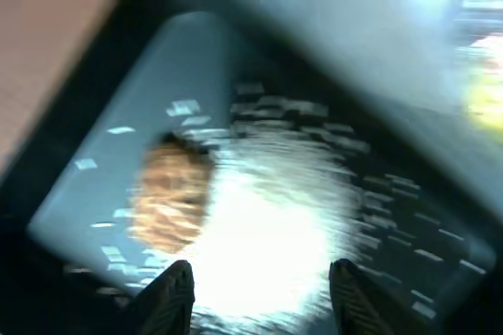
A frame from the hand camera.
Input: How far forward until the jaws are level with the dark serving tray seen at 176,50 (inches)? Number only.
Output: 3.9
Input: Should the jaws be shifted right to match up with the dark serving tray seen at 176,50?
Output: nope
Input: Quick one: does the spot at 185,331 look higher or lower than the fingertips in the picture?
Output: lower
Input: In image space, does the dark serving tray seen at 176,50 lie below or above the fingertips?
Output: above
